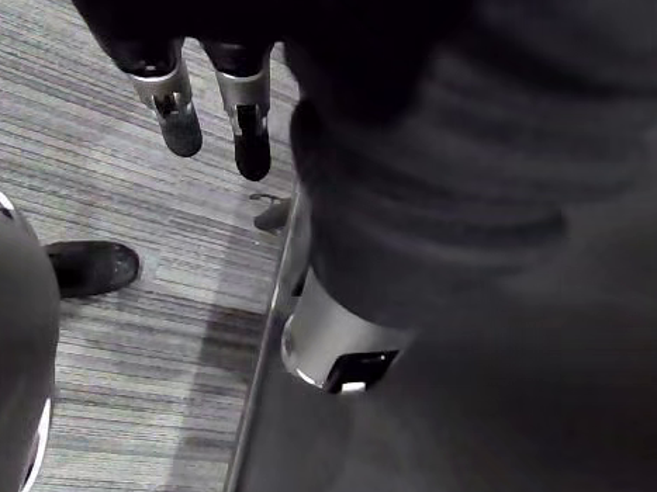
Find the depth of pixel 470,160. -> About 6.8 cm.
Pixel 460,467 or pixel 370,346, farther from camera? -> Pixel 460,467.
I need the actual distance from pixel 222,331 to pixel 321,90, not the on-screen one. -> About 57.0 cm.
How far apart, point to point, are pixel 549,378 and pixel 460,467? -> About 5.6 cm.
